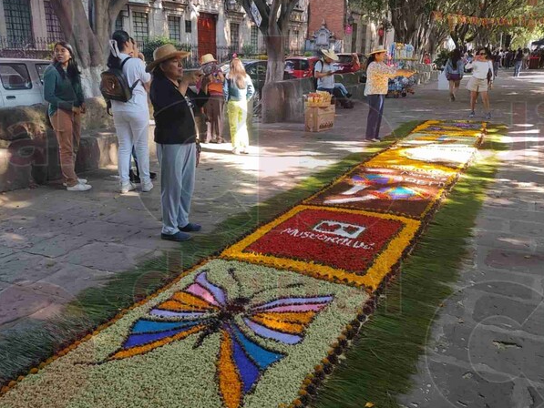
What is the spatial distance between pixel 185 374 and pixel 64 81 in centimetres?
439

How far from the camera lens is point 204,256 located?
13.7 ft

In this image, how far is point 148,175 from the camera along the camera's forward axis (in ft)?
20.2

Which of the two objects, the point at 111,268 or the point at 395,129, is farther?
the point at 395,129

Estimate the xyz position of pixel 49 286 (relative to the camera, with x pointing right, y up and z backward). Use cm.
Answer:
(-160, -59, -367)

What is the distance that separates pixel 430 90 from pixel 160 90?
1909 centimetres

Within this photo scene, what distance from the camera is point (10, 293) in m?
3.56

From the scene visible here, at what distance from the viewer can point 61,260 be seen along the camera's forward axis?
4.10 meters

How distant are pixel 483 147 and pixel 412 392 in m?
7.41

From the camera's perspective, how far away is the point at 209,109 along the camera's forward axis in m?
9.42

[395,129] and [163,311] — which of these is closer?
[163,311]

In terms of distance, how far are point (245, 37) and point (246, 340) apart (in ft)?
103

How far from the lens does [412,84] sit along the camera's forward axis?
21.0m

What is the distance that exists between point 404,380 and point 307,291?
3.38 ft

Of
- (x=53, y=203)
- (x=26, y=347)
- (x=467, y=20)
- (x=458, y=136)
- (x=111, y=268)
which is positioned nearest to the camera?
(x=26, y=347)

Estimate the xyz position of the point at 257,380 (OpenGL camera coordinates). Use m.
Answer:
(-0.07, -0.90, -2.61)

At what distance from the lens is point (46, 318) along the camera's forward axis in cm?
323

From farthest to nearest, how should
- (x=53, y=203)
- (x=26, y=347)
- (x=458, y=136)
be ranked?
(x=458, y=136)
(x=53, y=203)
(x=26, y=347)

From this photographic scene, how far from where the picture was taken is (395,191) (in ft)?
19.8

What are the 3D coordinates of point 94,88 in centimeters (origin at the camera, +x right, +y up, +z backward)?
(-351, 228, -1003)

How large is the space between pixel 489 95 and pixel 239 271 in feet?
56.2

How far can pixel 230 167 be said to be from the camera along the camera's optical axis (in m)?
7.55

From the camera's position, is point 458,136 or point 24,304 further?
point 458,136
